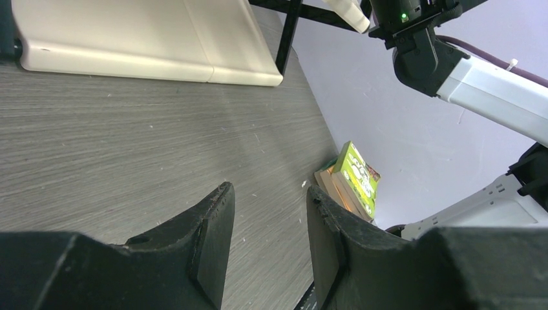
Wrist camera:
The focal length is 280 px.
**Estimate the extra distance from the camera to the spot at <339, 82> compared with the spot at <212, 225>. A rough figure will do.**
about 70 cm

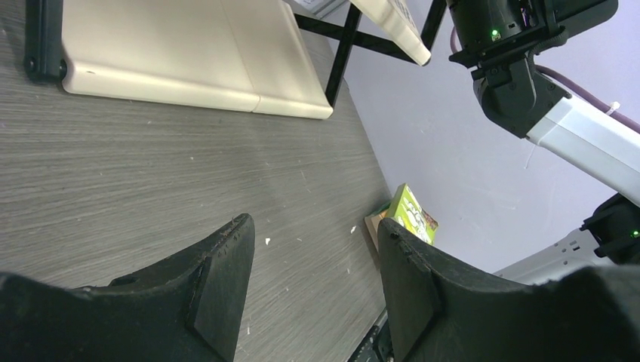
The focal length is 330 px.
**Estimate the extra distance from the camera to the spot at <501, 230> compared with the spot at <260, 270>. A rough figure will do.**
about 38 cm

